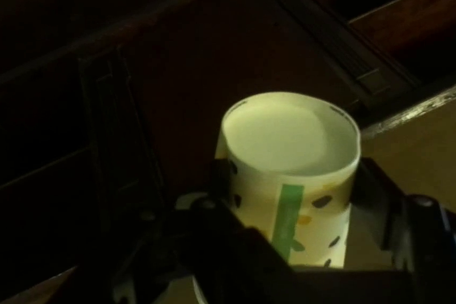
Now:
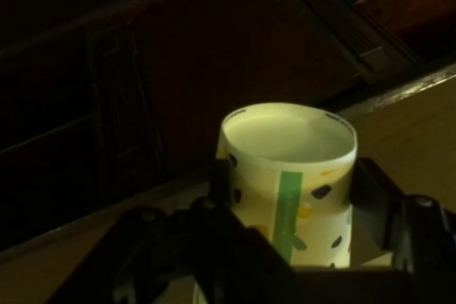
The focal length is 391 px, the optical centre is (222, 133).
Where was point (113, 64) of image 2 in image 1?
[107, 91]
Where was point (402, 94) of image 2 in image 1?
[403, 119]
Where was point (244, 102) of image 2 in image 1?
hidden
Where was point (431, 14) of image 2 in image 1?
[423, 29]
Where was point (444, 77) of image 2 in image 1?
[443, 101]
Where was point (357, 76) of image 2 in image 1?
[356, 101]
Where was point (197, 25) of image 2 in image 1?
[190, 49]
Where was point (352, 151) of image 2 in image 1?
moved
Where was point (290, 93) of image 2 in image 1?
hidden
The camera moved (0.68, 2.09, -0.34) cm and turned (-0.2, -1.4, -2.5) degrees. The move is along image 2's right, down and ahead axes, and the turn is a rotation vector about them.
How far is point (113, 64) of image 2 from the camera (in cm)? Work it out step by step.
Same point in image 1: (107, 91)
Lens distortion: small
With the camera's turn undone = (107, 91) rotated by (0.2, 1.4, 2.5) degrees = (119, 85)
Parallax in y = 85 − 64 = 21 px
Pixels from centre = 85 − 133 = -48 px
Depth = (focal length × move down − pixels from centre × move ahead) / parallax = (391 × 2.09 − (-48) × (-0.34)) / 21 = (817.19 − 16.32) / 21 = 800.87 / 21 = 38.1 cm
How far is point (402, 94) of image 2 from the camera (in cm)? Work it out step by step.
Same point in image 1: (403, 119)
Lens distortion: small
With the camera's turn undone = (403, 119) rotated by (0.2, 1.4, 2.5) degrees = (415, 126)
Parallax in y = 126 − 94 = 32 px
Pixels from centre = 126 − 133 = -7 px
Depth = (focal length × move down − pixels from centre × move ahead) / parallax = (391 × 2.09 − (-7) × (-0.34)) / 32 = (817.19 − 2.38) / 32 = 814.81 / 32 = 25.5 cm
